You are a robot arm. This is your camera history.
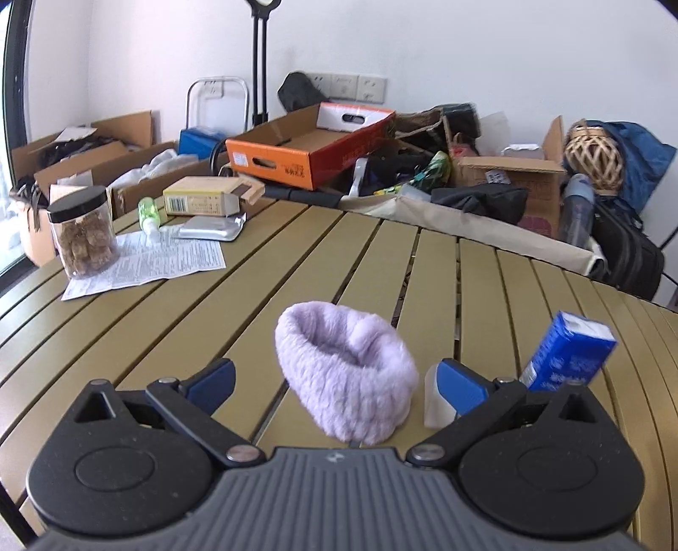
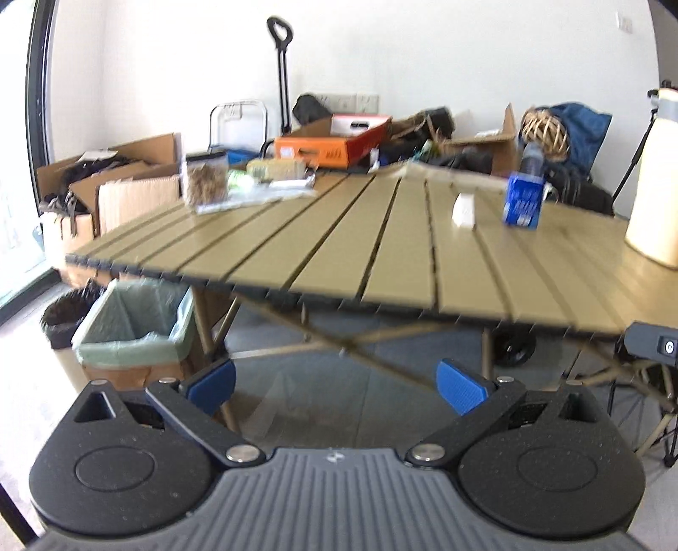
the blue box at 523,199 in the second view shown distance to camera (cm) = 38.7
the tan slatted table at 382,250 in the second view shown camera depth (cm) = 31.7
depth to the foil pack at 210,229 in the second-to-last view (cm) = 38.8
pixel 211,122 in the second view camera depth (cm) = 123.8
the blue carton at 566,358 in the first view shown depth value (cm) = 17.4
